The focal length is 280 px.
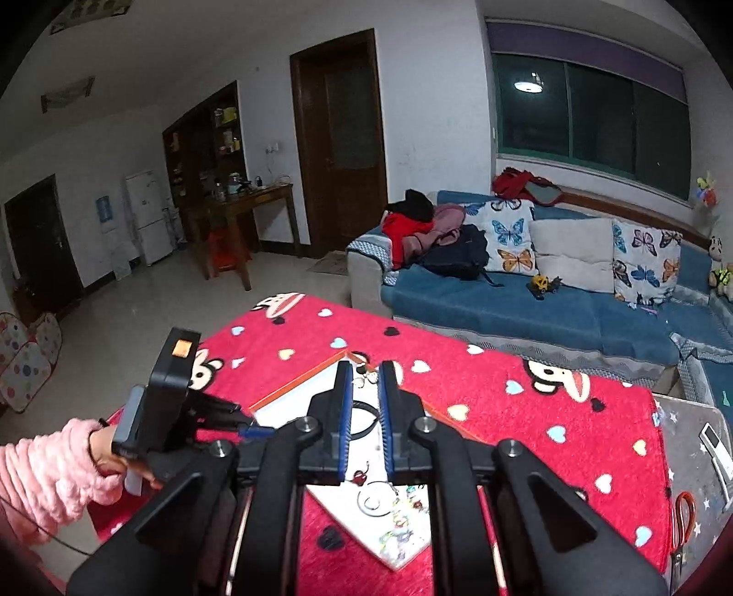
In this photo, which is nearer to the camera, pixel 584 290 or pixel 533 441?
pixel 533 441

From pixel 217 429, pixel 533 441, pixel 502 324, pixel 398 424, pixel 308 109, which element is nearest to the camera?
pixel 398 424

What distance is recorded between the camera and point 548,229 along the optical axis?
1.384 m

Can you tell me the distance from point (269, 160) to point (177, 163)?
98.58 inches

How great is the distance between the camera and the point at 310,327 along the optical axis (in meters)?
0.591

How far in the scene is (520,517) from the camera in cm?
4.0

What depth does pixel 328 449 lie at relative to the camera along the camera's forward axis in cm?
6.9

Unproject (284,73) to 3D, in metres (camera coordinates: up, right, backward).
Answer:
(2.094, -0.776, -1.897)

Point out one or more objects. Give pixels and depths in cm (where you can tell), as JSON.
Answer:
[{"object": "tray", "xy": [295, 391], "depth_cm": 41.7}, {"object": "remote", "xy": [717, 447]}]

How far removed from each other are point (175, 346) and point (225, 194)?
2737 millimetres

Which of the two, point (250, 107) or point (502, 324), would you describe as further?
point (250, 107)

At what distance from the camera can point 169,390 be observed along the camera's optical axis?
0.474 feet

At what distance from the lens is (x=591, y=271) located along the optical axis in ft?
4.083

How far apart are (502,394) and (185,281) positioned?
10.694 feet

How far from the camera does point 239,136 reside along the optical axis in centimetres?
252.7

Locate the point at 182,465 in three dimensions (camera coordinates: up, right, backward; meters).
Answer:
(-0.129, -0.145, -0.154)

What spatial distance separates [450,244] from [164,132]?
16.049 feet

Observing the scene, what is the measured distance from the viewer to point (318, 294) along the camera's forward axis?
2.155 m
